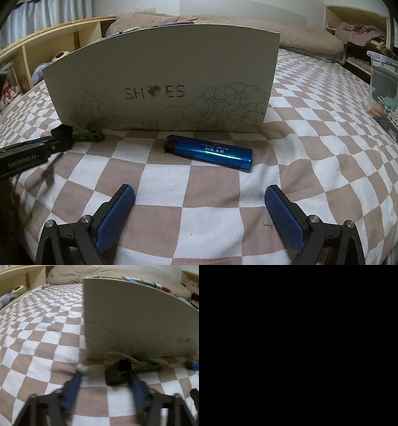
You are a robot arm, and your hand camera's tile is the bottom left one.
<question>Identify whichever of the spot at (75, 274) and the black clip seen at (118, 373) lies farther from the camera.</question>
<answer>The spot at (75, 274).</answer>
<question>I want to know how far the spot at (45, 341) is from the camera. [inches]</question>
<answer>Approximately 6 in.</answer>
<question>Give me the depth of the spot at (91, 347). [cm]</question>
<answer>Roughly 13 cm.</answer>
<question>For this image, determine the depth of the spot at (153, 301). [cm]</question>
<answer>The depth is 8 cm.</answer>
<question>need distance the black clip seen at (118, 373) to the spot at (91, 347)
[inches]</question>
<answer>About 2 in apart.</answer>
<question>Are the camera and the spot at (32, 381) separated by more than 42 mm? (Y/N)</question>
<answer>Y</answer>
